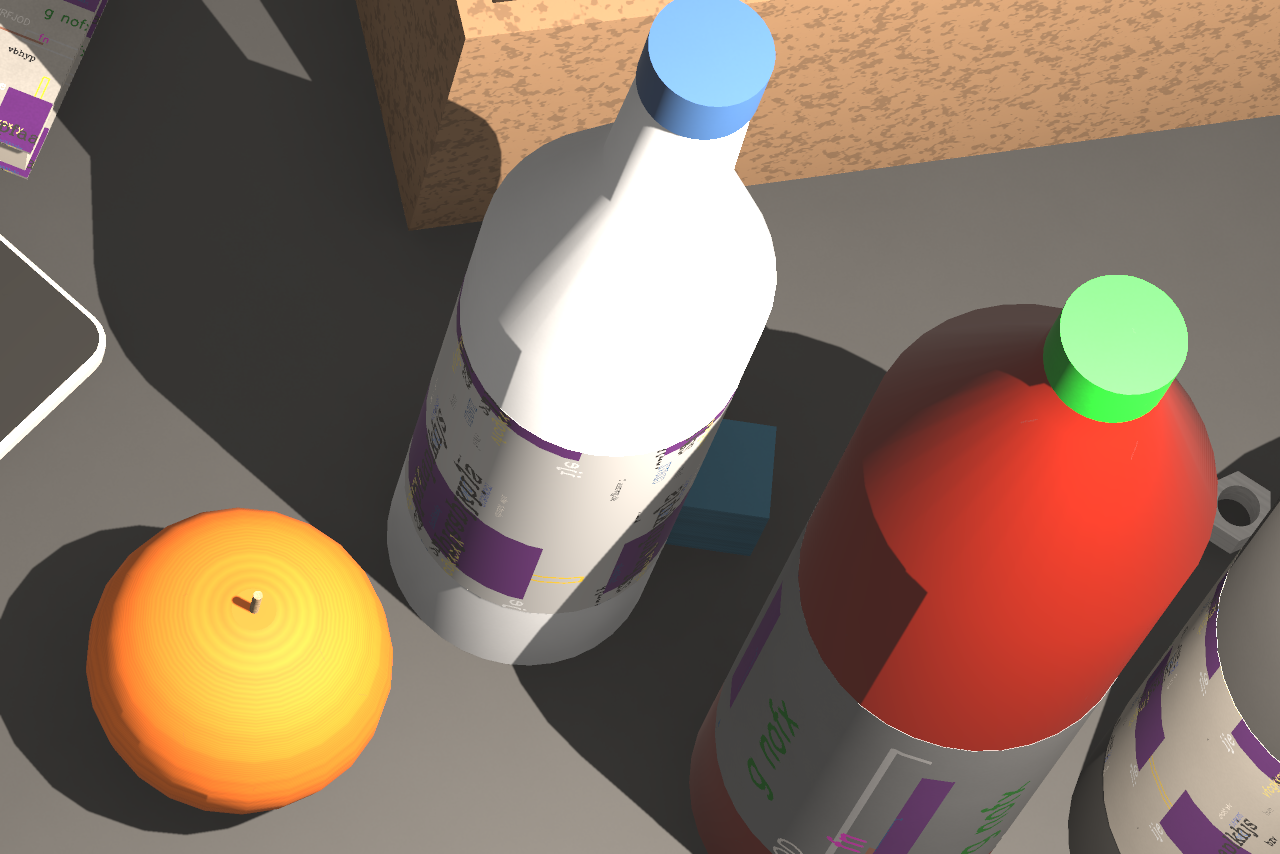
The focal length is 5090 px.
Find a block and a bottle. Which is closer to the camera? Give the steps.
Block: at (729, 491), depth ≈ 143.4 cm
Bottle: at (965, 583), depth ≈ 120.1 cm
Comparison: 120.1 < 143.4
Closer: bottle
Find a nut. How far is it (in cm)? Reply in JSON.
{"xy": [1252, 503], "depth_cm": 148.7}
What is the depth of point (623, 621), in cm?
144.2
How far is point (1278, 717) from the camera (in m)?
1.276
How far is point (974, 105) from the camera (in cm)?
149.0
